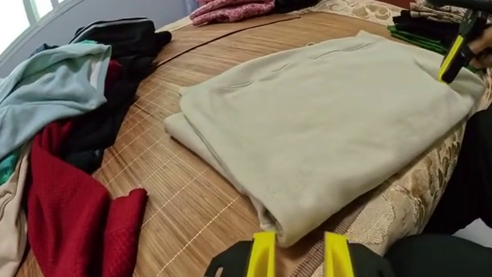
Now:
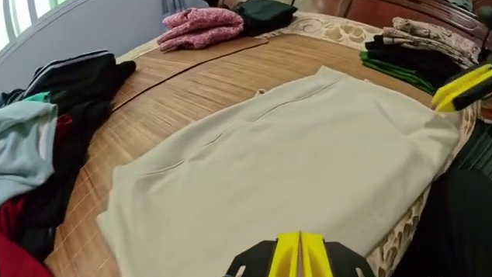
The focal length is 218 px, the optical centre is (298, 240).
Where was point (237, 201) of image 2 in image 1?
[314, 101]
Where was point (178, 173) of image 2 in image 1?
[250, 87]
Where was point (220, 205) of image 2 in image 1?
[299, 104]
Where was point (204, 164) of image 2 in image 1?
[275, 82]
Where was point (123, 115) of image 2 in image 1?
[170, 67]
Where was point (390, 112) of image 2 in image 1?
[425, 64]
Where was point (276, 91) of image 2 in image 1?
[325, 44]
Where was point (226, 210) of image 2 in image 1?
[306, 106]
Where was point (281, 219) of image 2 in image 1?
[358, 112]
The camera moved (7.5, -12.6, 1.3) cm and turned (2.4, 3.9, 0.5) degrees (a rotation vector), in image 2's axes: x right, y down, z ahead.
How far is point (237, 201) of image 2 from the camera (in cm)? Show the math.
In image 1: (314, 101)
Lens distortion: too large to triangulate
Depth ≈ 25.2 cm
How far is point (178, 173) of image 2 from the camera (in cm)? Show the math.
In image 1: (250, 87)
Lens distortion: too large to triangulate
Depth ≈ 27.5 cm
